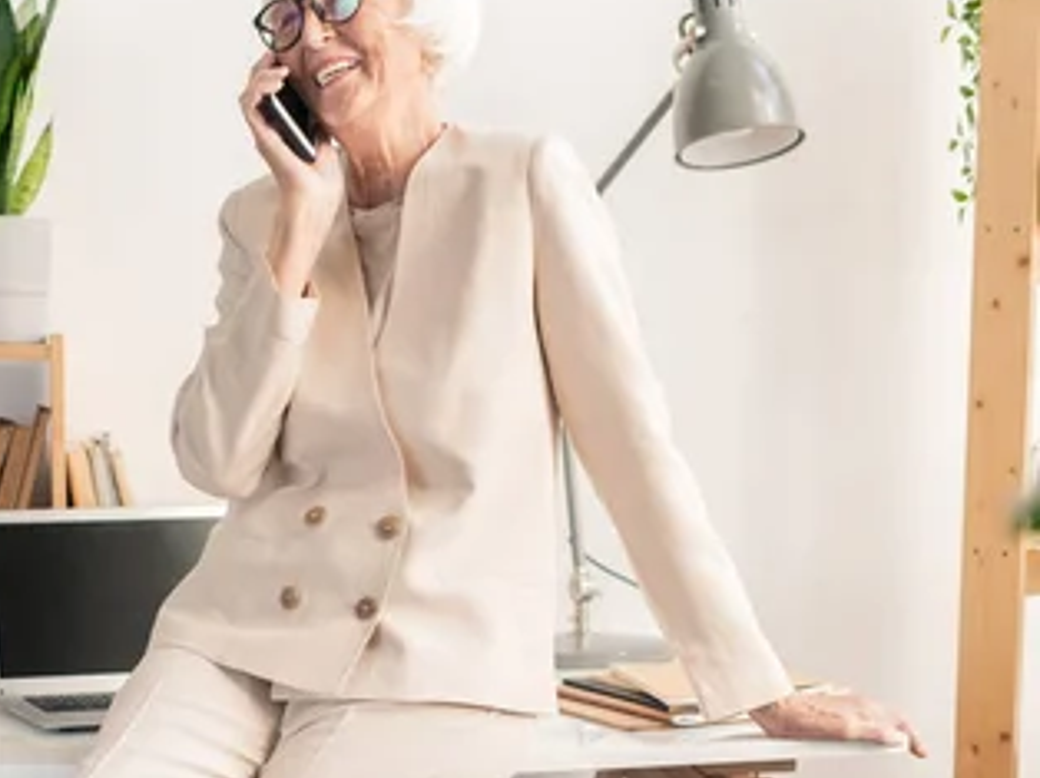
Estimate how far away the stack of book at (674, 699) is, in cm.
245.7
